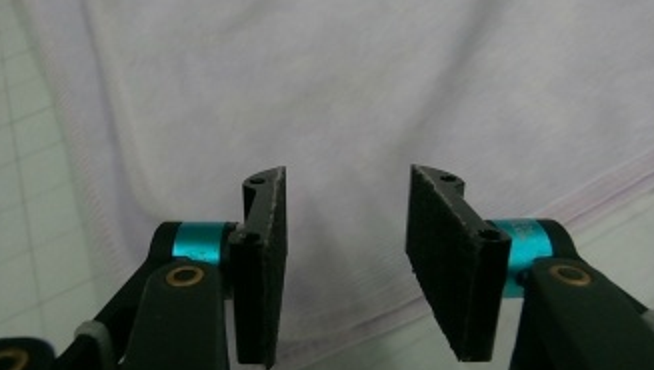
Q: From this vantage point, how far off is the spot at (x=505, y=179)?
A: 136 mm.
Q: From this vantage point, how far off is the spot at (x=245, y=155)?
A: 142 mm.
Q: From this vantage point, how far off is the spot at (x=473, y=67)?
A: 158 mm.
Q: From this vantage point, how far off is the spot at (x=637, y=237)?
A: 125 mm.
